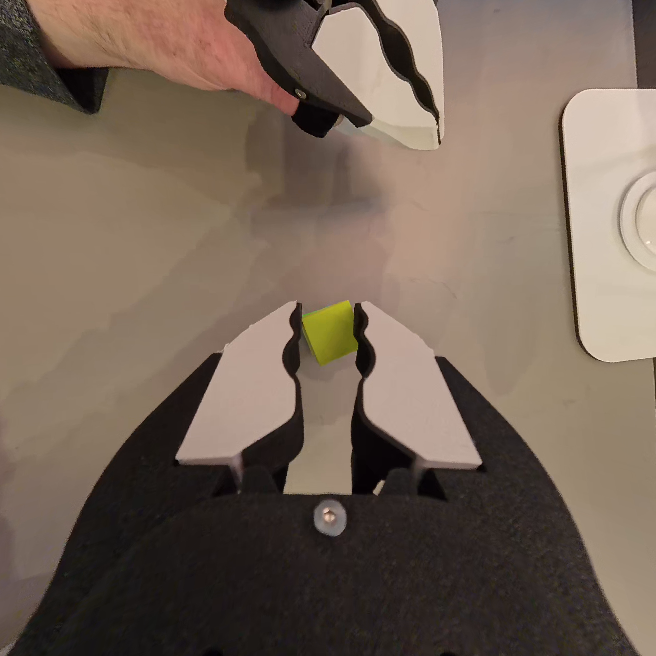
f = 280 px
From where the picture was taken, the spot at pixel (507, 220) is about 0.225 m away.
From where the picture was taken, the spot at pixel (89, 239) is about 0.191 m away.
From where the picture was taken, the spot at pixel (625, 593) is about 0.237 m away.
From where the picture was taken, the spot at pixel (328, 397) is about 0.210 m away.
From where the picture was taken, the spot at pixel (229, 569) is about 0.043 m away.
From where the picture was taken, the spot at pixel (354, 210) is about 0.212 m away.
